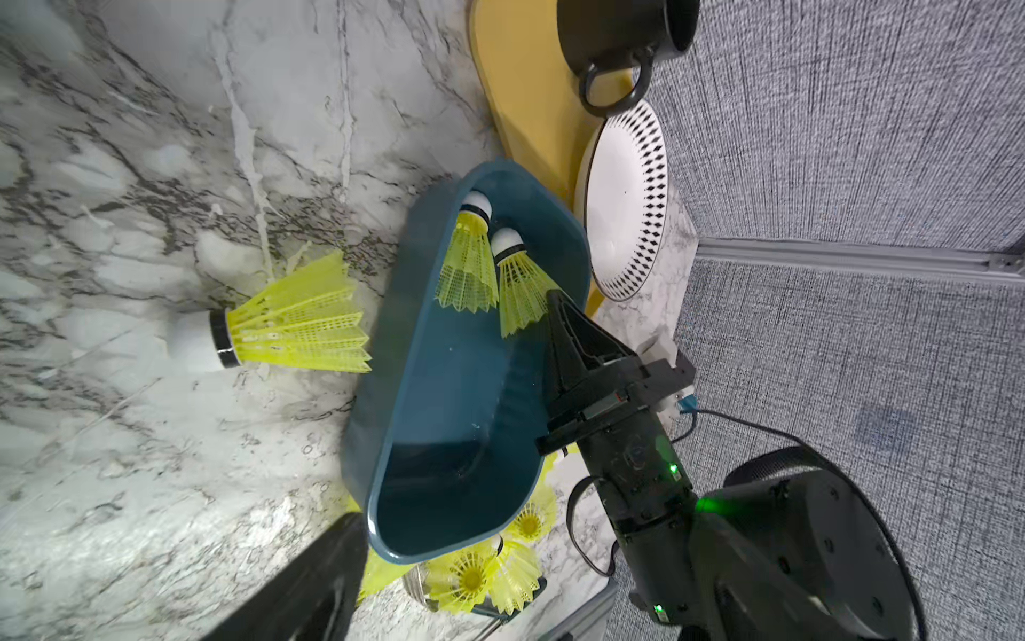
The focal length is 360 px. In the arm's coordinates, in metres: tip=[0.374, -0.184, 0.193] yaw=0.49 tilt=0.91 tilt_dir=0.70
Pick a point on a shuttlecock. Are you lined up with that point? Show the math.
Shuttlecock: at (294, 325)
Spot straight below the gripper: (276, 361)
Gap right in the image ≈ -0.001 m
Gap up in the image ≈ 0.029 m
Image right, in the arm's axes = (cos(yaw), sin(yaw)) = (cos(0.49), sin(0.49)) = (0.882, 0.471)
Image up, in the arm's axes = (-sin(yaw), cos(yaw)) = (-0.471, 0.882)
Move = gap right × image right + gap up × image up = -0.001 × (0.882, 0.471) + 0.029 × (-0.471, 0.882) = (-0.015, 0.025) m
Goal = tip + move = (0.374, -0.184) + (-0.015, 0.025) = (0.359, -0.159) m
Length of the move = √((-0.015)² + 0.025²) = 0.029 m
Lined up (within 0.02 m)? 0.029 ≥ 0.02, so no
